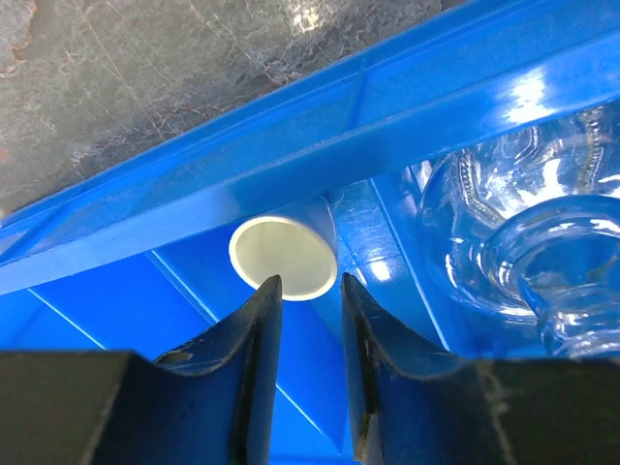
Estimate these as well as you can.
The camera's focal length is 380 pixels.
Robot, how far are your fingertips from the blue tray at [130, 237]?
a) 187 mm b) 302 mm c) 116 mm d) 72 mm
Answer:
d
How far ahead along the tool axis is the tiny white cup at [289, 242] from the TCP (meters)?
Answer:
0.016 m
